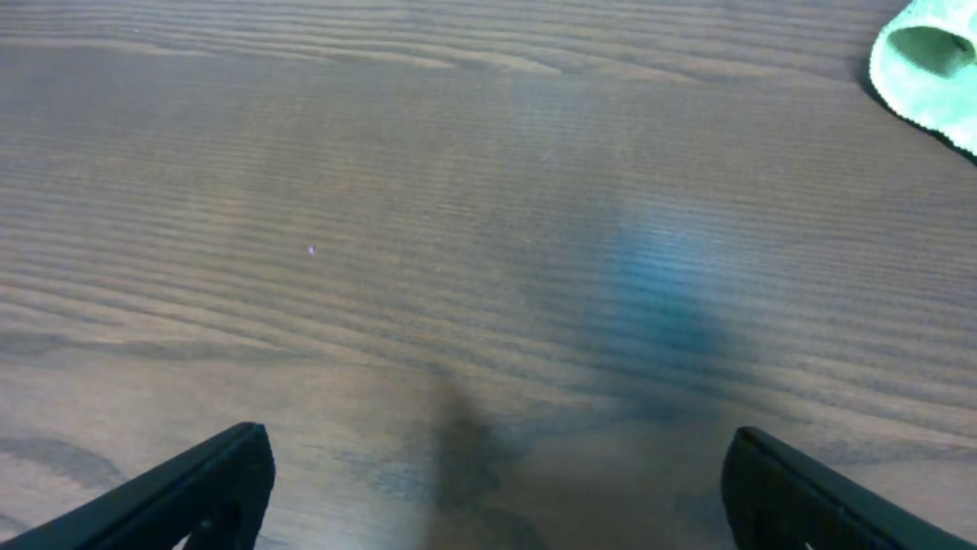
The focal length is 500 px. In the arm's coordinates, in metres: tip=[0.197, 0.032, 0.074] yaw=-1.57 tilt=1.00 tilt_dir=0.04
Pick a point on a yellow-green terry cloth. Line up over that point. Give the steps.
Yellow-green terry cloth: pixel (924, 54)
Spot straight below the gripper: (504, 505)
Error right in the picture ~ 0.210 m
Error up in the picture ~ 0.201 m
Picture right, in the arm's axes = (cos(yaw), sin(yaw)) = (cos(-1.57), sin(-1.57)) = (0.001, -1.000)
Picture up, in the arm's axes = (-sin(yaw), cos(yaw)) = (1.000, 0.001)
Move = error right * picture right + error up * picture up = 0.210 * (0.001, -1.000) + 0.201 * (1.000, 0.001) = (0.201, -0.210) m
New position = tip + move = (0.197, 0.032) + (0.201, -0.210) = (0.398, -0.178) m
Distance to move = sqrt(0.201**2 + (-0.210)**2) = 0.291 m
Lined up already (within 0.02 m)? 0.291 >= 0.02, so no
